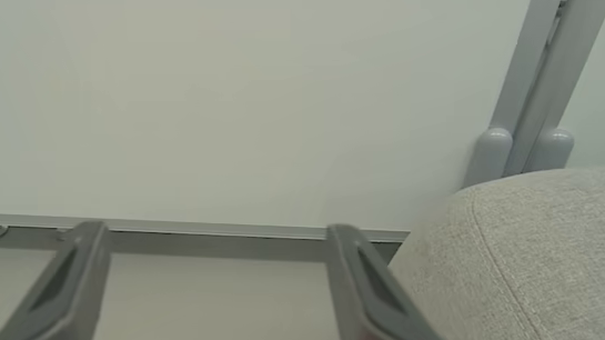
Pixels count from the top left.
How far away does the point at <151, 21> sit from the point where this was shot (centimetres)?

57.8 centimetres.

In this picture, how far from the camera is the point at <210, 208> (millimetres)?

720 millimetres.

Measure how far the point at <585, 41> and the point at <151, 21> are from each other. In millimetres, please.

464 millimetres.

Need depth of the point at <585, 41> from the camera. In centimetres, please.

64.4 centimetres.

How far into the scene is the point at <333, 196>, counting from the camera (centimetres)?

72.3 centimetres.

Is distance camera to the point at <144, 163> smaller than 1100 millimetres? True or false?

True.

